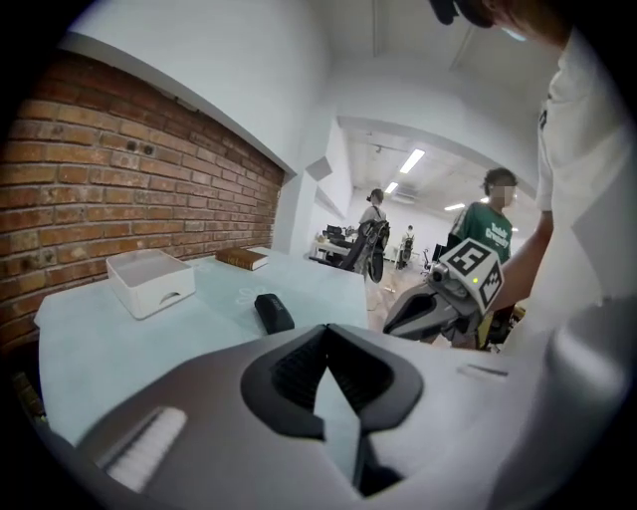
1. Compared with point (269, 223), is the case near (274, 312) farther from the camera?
No
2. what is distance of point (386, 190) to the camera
Estimated at 17.0 feet.
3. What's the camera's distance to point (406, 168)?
Somewhere near 12.1 feet.
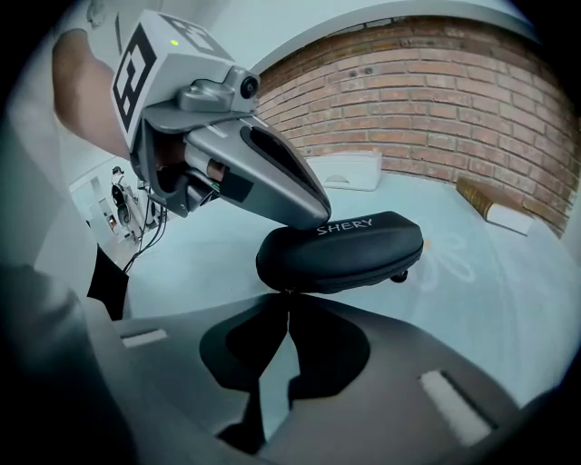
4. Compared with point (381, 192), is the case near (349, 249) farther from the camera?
No
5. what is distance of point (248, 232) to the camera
Estimated at 0.8 feet.
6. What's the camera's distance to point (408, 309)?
Somewhere near 0.3 feet.
